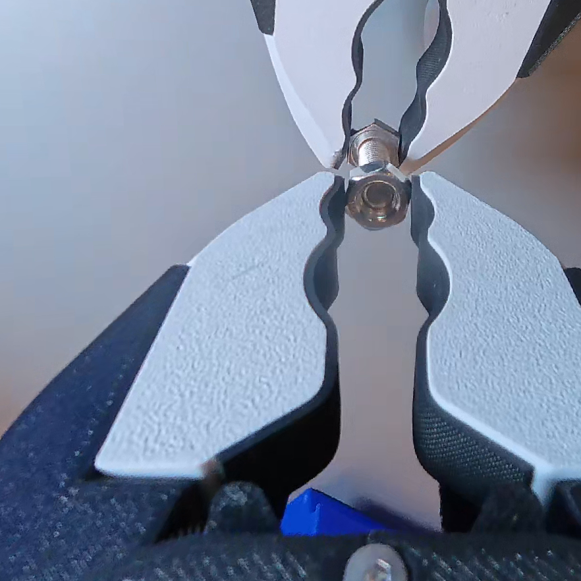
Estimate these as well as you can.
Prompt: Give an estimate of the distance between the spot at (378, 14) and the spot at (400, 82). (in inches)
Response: 1.3 inches or so.

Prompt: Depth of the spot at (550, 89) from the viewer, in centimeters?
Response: I'd say 22.4 centimeters.

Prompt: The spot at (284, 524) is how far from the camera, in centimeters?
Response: The camera is 38.5 centimeters from the spot at (284, 524).

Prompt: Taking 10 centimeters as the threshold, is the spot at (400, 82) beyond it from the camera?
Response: Yes.

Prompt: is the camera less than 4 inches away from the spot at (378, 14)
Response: No.

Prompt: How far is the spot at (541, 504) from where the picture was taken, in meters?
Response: Close to 0.061 meters.

